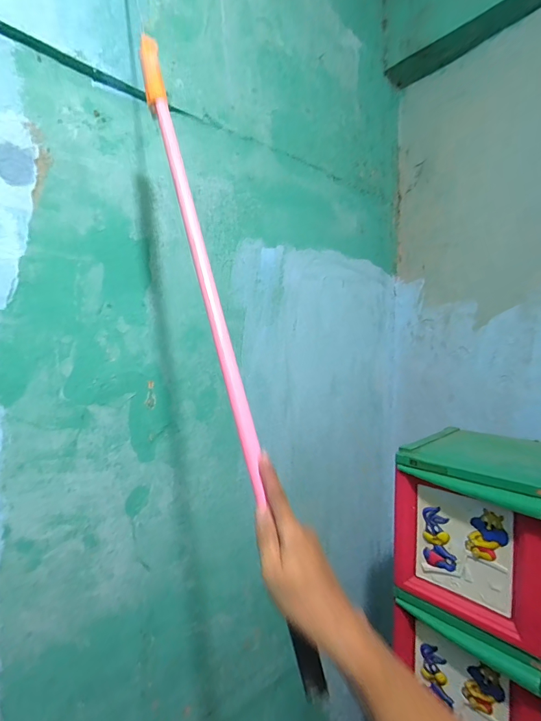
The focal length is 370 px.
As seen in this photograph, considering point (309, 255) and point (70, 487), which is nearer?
point (70, 487)

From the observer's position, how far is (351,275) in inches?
50.52

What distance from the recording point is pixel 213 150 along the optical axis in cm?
90.5

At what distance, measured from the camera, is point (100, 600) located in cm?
76.5

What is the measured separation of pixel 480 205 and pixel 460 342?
0.484 m

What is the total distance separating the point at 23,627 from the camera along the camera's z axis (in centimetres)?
67.6

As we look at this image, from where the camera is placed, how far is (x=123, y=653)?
80.0cm

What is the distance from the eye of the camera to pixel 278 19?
1.033 m

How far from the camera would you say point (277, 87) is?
1.029 metres

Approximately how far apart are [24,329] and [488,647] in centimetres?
108.4

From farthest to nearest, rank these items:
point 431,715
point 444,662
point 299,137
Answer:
point 299,137 > point 444,662 > point 431,715

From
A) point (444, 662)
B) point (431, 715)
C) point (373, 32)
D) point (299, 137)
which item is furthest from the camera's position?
point (373, 32)

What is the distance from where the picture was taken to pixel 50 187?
2.216 ft

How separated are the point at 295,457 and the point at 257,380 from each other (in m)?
0.300

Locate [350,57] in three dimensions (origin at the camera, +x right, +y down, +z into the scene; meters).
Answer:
(0.277, -1.049, 1.263)

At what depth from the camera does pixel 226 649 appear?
96.6cm

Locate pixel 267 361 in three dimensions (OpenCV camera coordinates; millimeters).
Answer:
(-8, 3, 1046)

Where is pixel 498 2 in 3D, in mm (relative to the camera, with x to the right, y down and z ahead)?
(742, -1166, 1187)

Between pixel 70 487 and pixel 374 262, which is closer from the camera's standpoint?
pixel 70 487

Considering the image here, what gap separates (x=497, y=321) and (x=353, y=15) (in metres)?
1.157

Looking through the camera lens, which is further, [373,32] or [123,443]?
[373,32]

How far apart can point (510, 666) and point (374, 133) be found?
60.88 inches

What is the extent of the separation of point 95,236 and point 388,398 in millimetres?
1158
